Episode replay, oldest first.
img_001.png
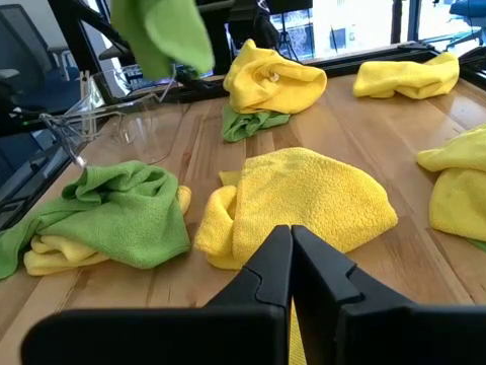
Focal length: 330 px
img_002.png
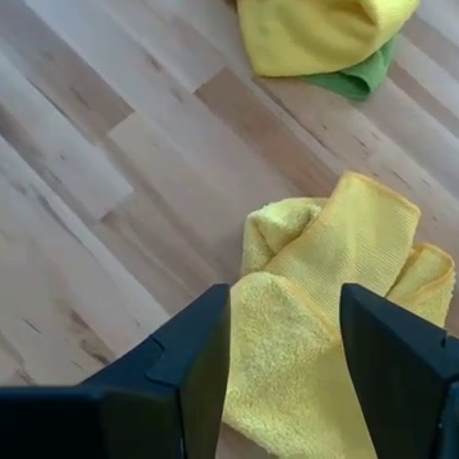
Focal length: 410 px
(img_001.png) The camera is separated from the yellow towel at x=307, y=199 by 11.8 inches.
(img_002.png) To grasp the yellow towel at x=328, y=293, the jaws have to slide right.
